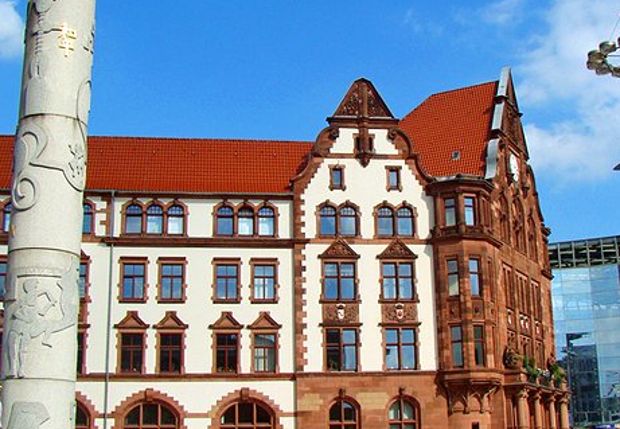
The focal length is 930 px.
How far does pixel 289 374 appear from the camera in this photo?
1880 inches

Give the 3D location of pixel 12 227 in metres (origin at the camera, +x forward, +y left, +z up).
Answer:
(17.15, 5.41, -0.25)

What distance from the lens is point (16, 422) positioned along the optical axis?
52.6 ft

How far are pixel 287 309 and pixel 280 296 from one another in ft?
2.59

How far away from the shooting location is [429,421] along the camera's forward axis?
47581mm

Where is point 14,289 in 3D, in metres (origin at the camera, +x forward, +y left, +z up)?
(16.84, 5.30, -1.35)

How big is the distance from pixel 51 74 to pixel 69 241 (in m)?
3.19

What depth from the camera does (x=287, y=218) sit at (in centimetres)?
5003

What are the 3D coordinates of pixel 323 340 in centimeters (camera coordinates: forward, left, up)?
(4823, -70, -656)

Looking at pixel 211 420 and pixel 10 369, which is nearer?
pixel 10 369

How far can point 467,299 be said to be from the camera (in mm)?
48317

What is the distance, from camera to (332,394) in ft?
156

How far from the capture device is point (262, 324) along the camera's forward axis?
4833 cm

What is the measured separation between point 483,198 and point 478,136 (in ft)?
18.8

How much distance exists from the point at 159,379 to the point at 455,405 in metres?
15.2

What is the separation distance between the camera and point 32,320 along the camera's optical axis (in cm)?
1653

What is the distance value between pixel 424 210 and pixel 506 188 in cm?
687

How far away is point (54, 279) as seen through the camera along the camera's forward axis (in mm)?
16883

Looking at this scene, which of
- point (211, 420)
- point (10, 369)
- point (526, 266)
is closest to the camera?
point (10, 369)

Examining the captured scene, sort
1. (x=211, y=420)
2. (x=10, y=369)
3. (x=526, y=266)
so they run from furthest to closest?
1. (x=526, y=266)
2. (x=211, y=420)
3. (x=10, y=369)

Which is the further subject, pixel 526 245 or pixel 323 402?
pixel 526 245

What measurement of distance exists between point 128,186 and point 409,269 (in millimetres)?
15740
